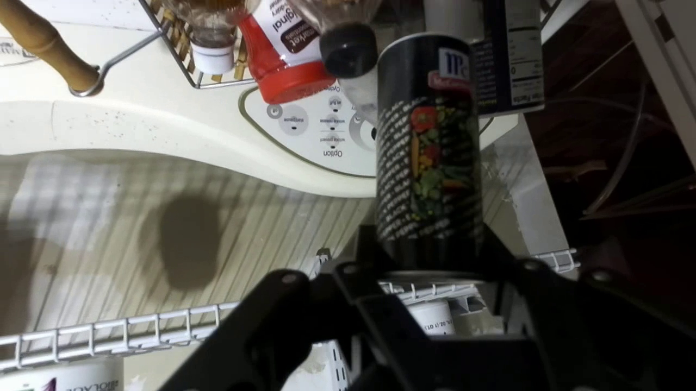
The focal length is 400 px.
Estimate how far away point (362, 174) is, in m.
0.531
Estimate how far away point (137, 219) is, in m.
0.693
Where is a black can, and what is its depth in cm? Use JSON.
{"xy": [428, 155], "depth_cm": 14.0}
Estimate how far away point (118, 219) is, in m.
0.684
